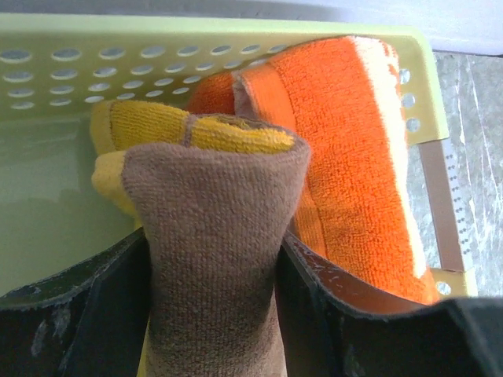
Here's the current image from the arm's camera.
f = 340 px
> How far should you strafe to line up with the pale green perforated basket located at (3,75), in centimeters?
Left 6.8 centimetres.
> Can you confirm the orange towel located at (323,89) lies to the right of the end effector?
Yes.
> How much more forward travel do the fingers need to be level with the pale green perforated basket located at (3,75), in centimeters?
~1.8 centimetres.
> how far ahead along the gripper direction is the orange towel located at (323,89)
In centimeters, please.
~3.7 centimetres.
